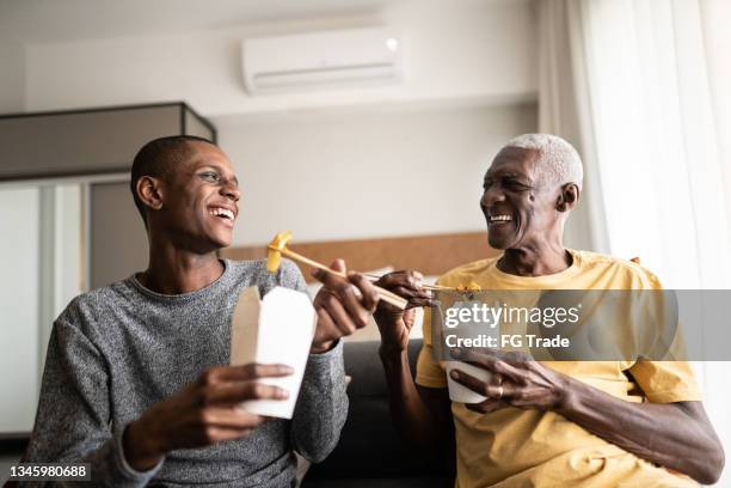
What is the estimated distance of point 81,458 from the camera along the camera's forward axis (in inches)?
41.4

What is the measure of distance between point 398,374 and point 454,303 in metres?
0.24

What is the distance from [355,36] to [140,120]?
1.48 meters

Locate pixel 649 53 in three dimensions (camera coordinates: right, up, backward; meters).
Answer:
(1.06, 0.71, -2.27)

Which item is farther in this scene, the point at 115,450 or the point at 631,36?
the point at 631,36

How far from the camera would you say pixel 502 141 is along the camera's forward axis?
4141mm

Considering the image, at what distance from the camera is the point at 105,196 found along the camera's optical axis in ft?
13.1

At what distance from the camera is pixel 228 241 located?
1.37 metres

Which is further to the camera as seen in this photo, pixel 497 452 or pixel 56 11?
pixel 56 11

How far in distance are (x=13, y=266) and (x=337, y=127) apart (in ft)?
7.56

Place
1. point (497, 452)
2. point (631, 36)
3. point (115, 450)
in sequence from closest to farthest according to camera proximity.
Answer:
point (115, 450) → point (497, 452) → point (631, 36)

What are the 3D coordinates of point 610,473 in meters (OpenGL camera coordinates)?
(0.46, -0.43, -1.14)

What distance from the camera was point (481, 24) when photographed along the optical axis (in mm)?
4008

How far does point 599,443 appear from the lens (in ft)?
3.88

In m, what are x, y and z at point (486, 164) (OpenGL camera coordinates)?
(0.83, 0.54, -4.13)

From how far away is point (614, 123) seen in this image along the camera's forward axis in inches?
108

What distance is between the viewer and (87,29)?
411cm

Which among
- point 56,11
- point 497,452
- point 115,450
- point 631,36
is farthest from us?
point 56,11

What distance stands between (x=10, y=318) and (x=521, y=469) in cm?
373

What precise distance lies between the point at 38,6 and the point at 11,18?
29 cm

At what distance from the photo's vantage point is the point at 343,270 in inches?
41.0

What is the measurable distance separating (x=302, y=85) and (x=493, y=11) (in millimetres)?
1357
